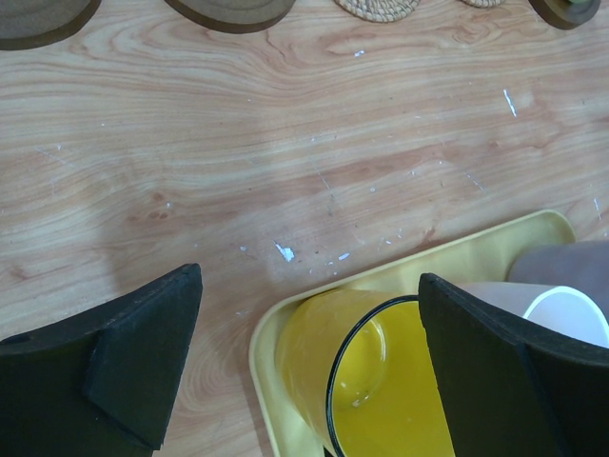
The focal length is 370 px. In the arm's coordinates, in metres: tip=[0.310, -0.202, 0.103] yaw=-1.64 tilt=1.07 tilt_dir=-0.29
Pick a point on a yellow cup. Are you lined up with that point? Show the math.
Yellow cup: at (354, 362)
Spot straight below the gripper: (256, 280)
Error right in the image: about 0.065 m
Error up in the image: about -0.051 m
Image right, in the arm's axes = (cos(yaw), sin(yaw)) = (cos(-1.64), sin(-1.64)) = (-0.069, -0.998)
Image up, in the arm's axes = (-sin(yaw), cos(yaw)) = (0.998, -0.069)
Move = error right * image right + error up * image up = 0.065 * (-0.069, -0.998) + (-0.051) * (0.998, -0.069) = (-0.055, -0.061) m
New position = tip + move = (0.310, -0.202) + (-0.055, -0.061) = (0.255, -0.263) m
Distance to move = sqrt((-0.055)^2 + (-0.061)^2) = 0.082 m
Lined up (within 0.02 m)? 0.082 >= 0.02, so no
